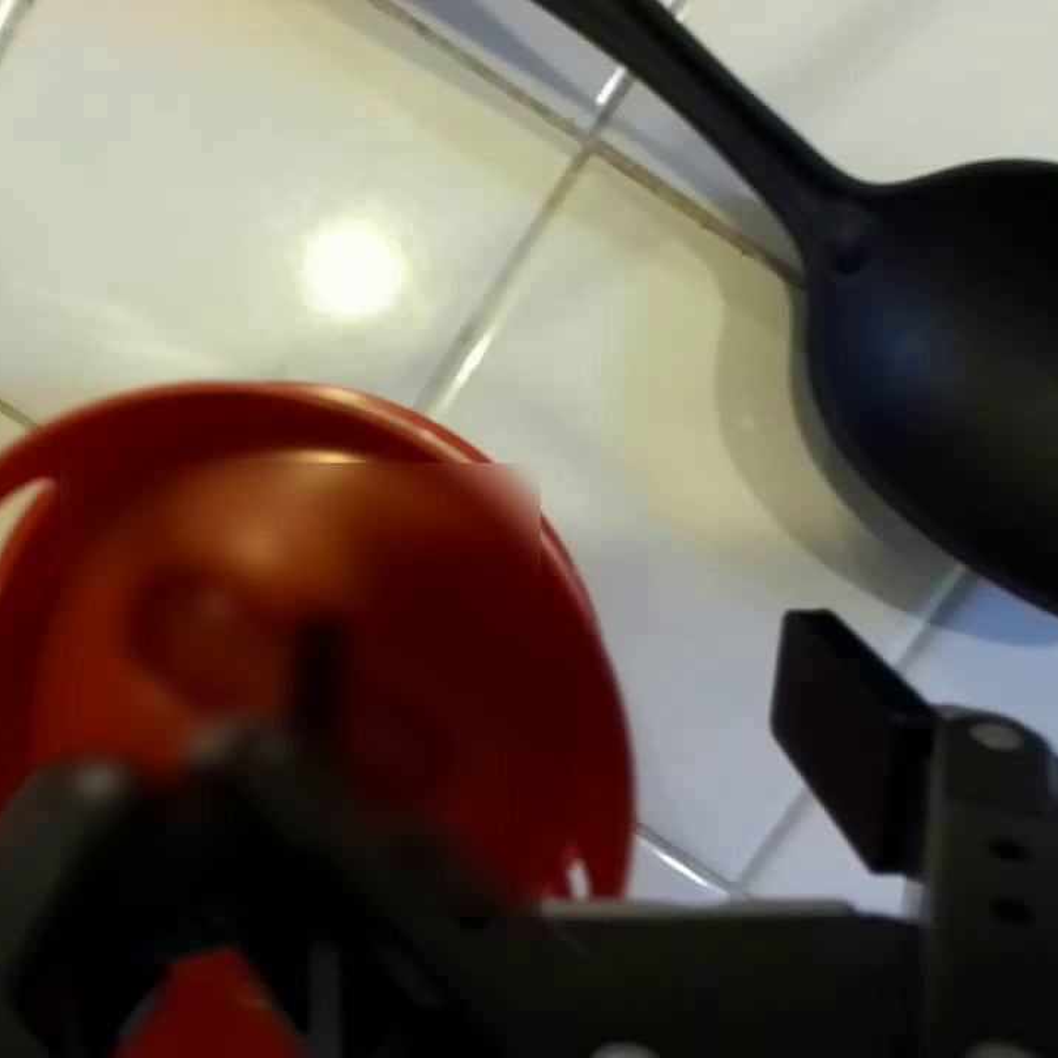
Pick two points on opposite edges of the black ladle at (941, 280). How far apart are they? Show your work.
Real size ≈ 5.9 cm
Endpoints: (858, 469), (994, 162)
Size in pixels = √((994 - 858)² + (469 - 162)²) = 336 px
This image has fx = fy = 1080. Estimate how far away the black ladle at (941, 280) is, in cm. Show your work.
Depth = focal length × real size / size in pixels = 1080 × 5.9 / 336 = 19.0 cm
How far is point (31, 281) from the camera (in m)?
0.226
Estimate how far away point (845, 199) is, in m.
0.195
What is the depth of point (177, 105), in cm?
22.0
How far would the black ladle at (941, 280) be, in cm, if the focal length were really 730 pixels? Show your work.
Depth = focal length × real size / size in pixels = 730 × 5.9 / 336 = 12.8 cm
